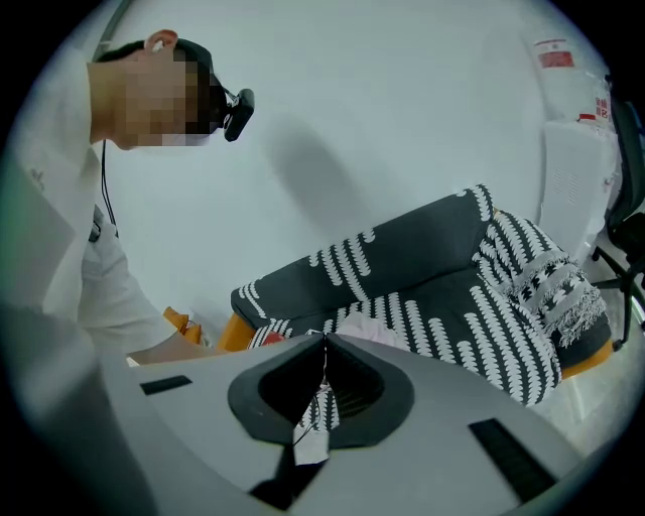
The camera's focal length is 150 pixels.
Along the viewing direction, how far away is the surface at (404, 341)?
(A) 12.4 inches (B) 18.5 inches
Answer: (B) 18.5 inches
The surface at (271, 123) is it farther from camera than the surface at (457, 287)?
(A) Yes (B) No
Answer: (B) No
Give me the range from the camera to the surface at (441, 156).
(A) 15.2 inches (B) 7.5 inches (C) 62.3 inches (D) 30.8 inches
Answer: (A) 15.2 inches
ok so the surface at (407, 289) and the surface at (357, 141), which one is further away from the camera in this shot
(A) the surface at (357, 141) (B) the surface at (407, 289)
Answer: (B) the surface at (407, 289)
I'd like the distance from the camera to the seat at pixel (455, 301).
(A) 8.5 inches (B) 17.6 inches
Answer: (B) 17.6 inches
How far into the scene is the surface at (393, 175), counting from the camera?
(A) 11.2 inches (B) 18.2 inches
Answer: (B) 18.2 inches
